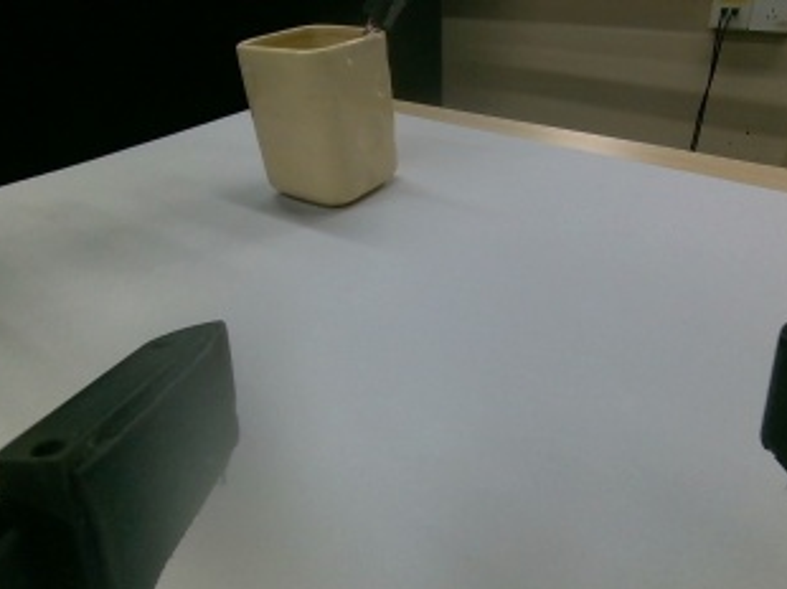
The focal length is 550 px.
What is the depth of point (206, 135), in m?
0.575
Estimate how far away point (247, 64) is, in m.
0.368
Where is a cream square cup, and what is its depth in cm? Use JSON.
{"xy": [316, 67], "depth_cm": 34.4}
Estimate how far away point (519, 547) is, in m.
0.185
